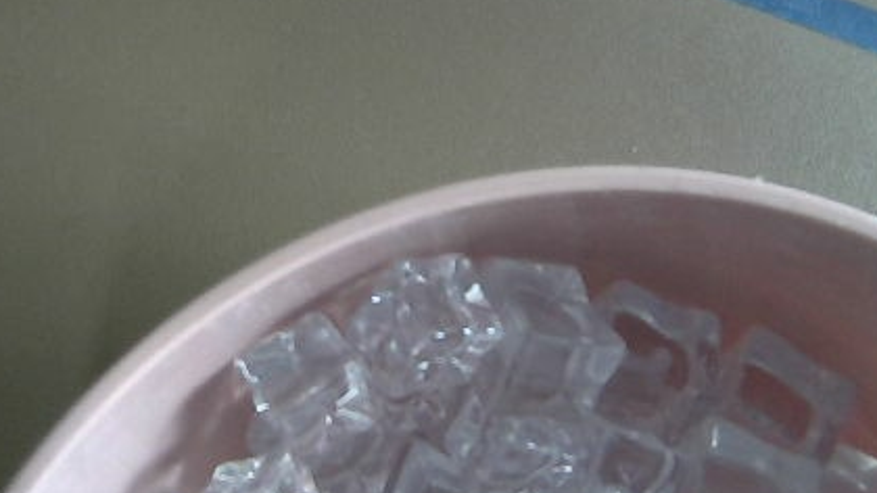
the ice near (x=781, y=395) width, estimated: 2.4 cm.
sensor-to-ice near (x=781, y=395) distance: 18.6 cm.
